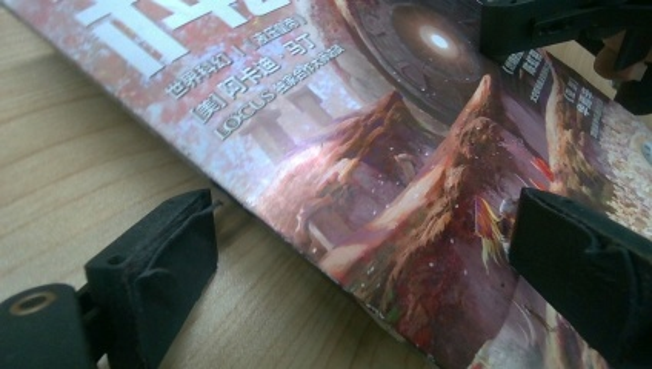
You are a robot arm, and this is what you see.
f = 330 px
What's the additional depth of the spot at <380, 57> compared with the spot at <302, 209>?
39 mm.

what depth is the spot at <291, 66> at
99 mm.

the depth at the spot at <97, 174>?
100 mm.

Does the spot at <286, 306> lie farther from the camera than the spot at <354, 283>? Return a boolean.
True

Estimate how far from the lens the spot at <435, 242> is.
89 mm.

